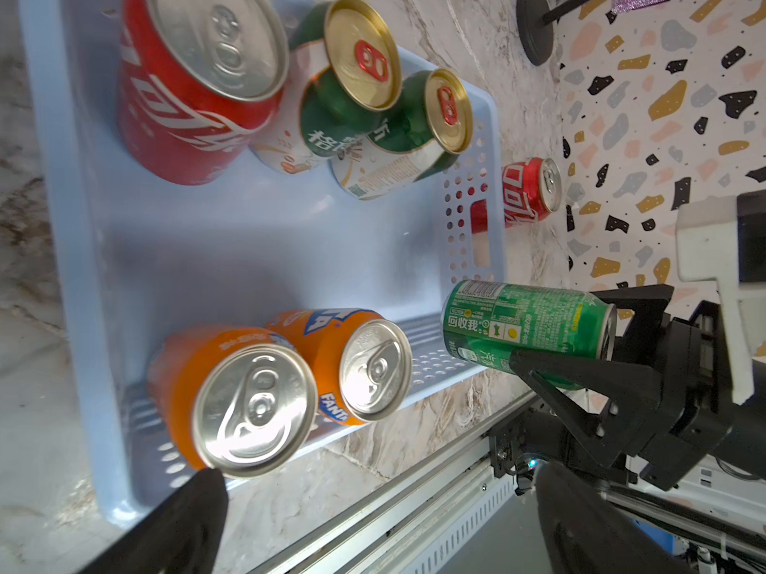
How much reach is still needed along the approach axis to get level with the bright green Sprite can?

Approximately 4.8 inches.

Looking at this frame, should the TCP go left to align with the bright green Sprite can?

No.

